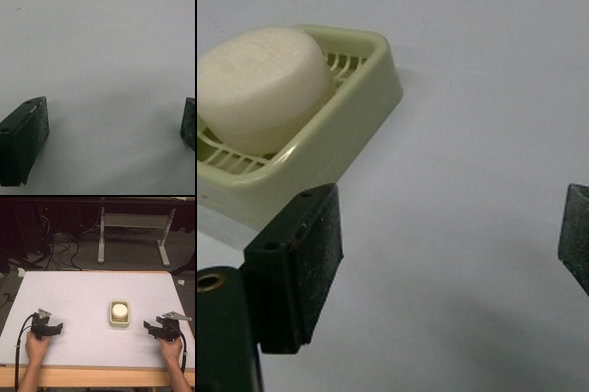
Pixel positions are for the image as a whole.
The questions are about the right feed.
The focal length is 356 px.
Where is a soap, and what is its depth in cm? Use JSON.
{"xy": [256, 77], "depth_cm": 15.3}
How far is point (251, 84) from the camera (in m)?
0.152
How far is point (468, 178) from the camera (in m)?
0.170
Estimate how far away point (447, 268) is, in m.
0.143
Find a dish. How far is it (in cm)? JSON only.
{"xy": [321, 129], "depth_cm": 16.1}
